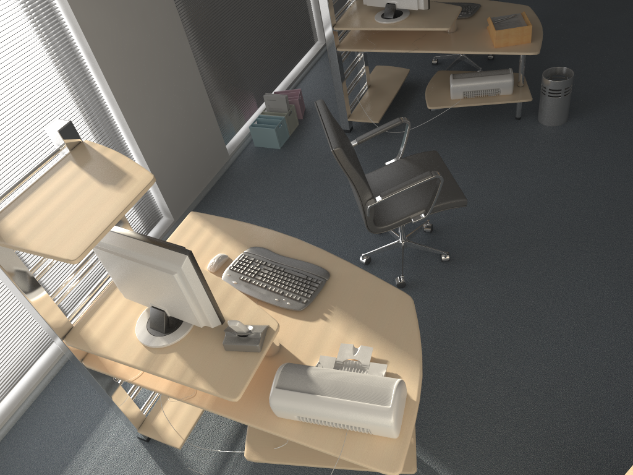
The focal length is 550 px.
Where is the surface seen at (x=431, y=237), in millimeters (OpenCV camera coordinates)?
(725, -2, 3468)

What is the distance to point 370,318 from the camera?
85.8 inches

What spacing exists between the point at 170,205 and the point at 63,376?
1.35 meters

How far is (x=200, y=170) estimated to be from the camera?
4.19m

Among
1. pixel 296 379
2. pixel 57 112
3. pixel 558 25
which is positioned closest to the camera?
pixel 296 379

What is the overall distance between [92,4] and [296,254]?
189cm

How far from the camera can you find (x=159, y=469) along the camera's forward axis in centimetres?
268

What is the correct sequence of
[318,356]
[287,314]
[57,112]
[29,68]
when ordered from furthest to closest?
[57,112] → [29,68] → [287,314] → [318,356]

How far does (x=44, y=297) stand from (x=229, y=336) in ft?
2.42

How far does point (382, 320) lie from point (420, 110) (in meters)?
2.82

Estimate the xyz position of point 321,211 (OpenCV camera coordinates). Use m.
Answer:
(0.03, -0.18, 3.85)

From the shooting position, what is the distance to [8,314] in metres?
2.99

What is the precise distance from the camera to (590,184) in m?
3.55

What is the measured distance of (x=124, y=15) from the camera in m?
3.29

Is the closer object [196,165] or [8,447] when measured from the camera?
[8,447]

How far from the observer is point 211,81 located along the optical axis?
13.9ft

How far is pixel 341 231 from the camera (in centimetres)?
367

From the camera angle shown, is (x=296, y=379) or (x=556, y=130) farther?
(x=556, y=130)

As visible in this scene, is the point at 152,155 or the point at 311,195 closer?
the point at 152,155

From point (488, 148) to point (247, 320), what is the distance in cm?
264

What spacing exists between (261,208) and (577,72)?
9.34 ft

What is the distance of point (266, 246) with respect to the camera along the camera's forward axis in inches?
102

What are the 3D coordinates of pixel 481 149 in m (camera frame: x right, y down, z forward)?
(1.21, -0.65, 4.02)
